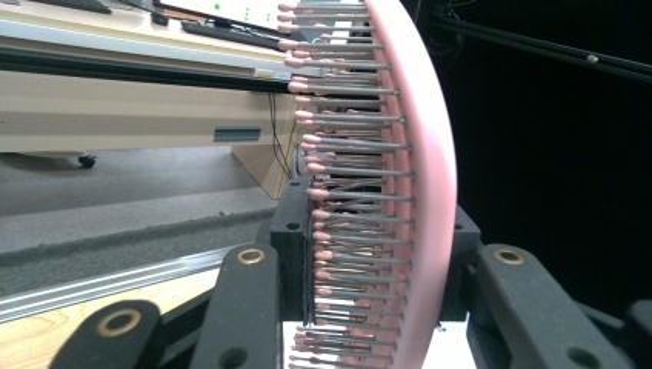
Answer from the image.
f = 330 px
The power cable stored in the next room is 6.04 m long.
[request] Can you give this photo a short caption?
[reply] A robot gripper holds a pink hairbrush upright in a room with a desk.
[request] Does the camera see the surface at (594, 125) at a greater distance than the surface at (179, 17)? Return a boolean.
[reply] False
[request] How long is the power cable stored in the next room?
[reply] 6.04 m
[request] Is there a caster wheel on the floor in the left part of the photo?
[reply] Yes, there is
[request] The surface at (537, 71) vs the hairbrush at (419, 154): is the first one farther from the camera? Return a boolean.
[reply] True
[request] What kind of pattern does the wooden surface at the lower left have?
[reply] Light wood grain
